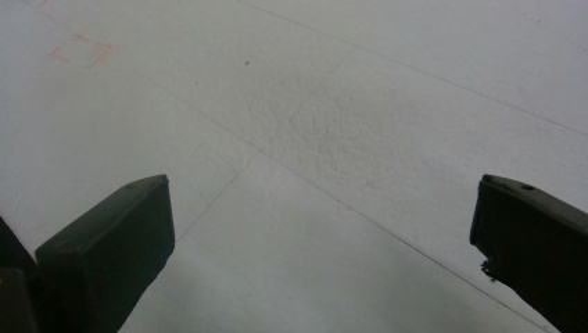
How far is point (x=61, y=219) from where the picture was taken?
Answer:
6.1 inches
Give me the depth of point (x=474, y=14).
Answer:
7.5 inches
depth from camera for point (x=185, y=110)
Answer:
7.1 inches
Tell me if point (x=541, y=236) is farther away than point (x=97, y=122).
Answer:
no
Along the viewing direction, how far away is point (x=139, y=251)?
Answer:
2.8 inches
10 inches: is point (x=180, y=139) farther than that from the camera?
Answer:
no
